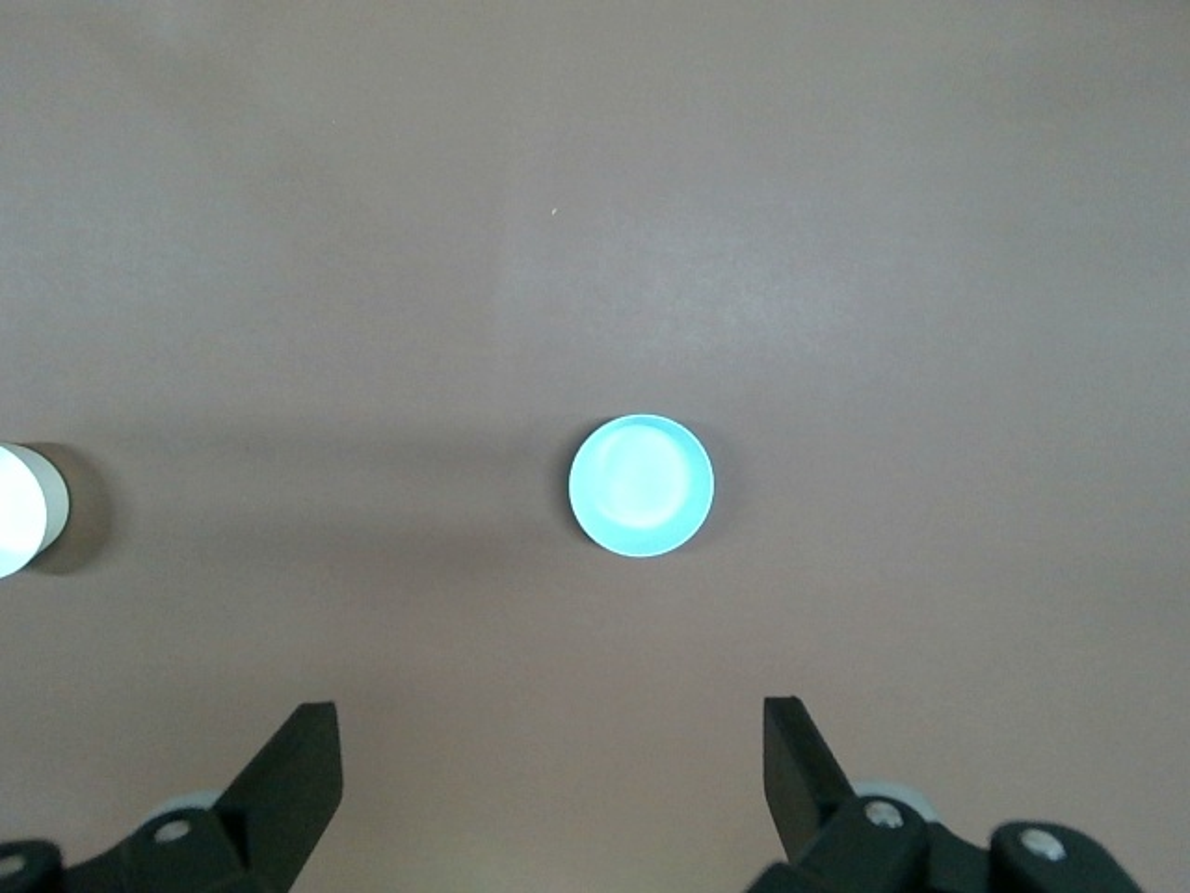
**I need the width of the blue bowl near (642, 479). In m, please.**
around 0.123 m

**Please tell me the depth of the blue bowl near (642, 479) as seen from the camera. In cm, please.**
around 62.4 cm

